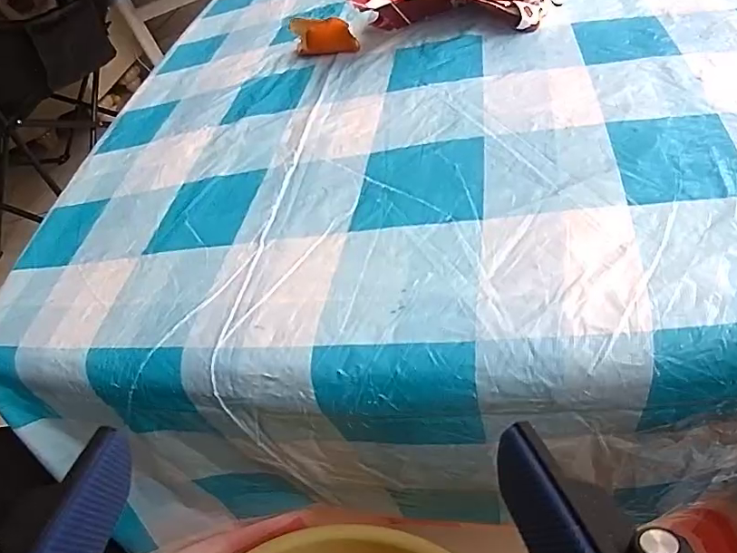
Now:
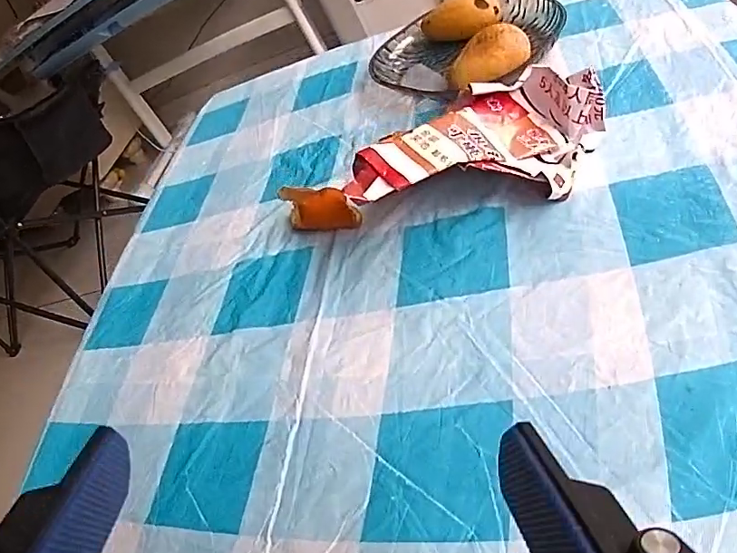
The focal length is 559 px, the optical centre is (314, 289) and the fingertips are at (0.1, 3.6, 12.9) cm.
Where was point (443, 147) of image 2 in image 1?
out of view
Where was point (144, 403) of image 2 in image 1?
[150, 177]
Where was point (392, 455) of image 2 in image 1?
[378, 175]
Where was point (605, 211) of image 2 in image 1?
[565, 37]
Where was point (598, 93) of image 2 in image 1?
out of view
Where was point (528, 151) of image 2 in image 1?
out of view
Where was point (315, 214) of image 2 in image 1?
[320, 39]
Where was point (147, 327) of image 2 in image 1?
[157, 131]
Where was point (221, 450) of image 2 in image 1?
[221, 193]
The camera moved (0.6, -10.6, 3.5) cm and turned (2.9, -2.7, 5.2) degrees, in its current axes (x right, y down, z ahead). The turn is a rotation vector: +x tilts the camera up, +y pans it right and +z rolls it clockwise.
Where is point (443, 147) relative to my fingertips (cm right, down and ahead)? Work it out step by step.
In image 1: out of view, so can't triangulate
Depth ≈ 25.6 cm
Right of the camera ≈ 6.2 cm
Down from the camera ≈ -6.8 cm
Offset = (right, down, depth) - fingertips = (6.2, -6.8, 25.6) - (0.1, 3.6, 12.9) = (6.1, -10.4, 12.7) cm
If I closed now, would that point be between the fingertips? no
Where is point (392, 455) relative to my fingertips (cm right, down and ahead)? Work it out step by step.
In image 1: (378, 175)
Lens distortion: small
Without the rotation = (378, 175) rotated by (-2.9, 2.7, -5.2) degrees = (395, 197)
Disparity in y = 197 - 455 = -258 px
Pixels from centre = 197 - 289 = -92 px
Depth = (focal length * move down - pixels from centre * move ahead) / disparity = (559 * (-10.6) - (-92) * 3.5) / (-258) = (-5925.4 - (-322)) / (-258) = -5603.4 / (-258) = 21.7 cm
Right of the camera ≈ 3.1 cm
Down from the camera ≈ 6.7 cm
Offset = (right, down, depth) - fingertips = (3.1, 6.7, 21.7) - (0.1, 3.6, 12.9) = (3.0, 3.1, 8.8) cm
If I closed now, would that point be between the fingertips? no
